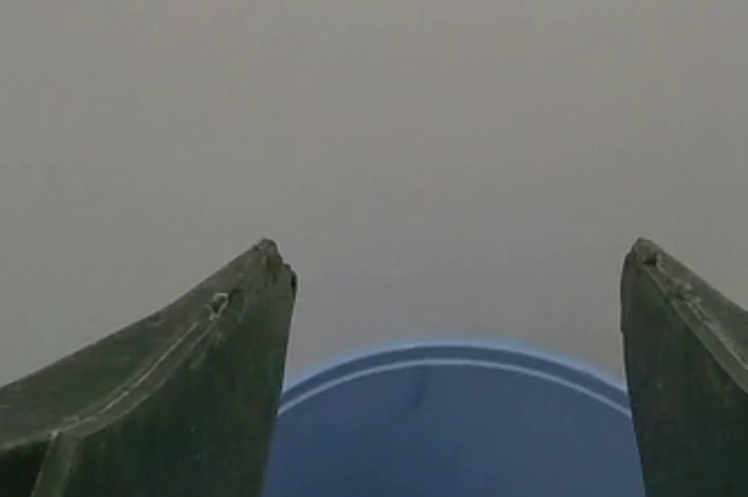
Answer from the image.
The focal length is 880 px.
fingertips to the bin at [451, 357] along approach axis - 3.6 in
